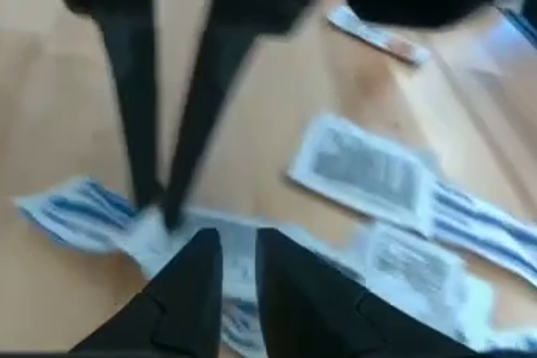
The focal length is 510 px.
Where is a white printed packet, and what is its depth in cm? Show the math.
Pixel: (358, 168)
Edges: (302, 142), (432, 202)
Size in pixels = √((432 - 302)² + (202 - 142)²) = 143 px
True size ≈ 5.7 cm
Distance = focal length · true size / size in pixels = 510 · 5.7 / 143 = 20.3 cm
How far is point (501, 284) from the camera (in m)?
0.18
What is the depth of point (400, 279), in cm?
16.6
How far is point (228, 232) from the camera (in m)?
0.16
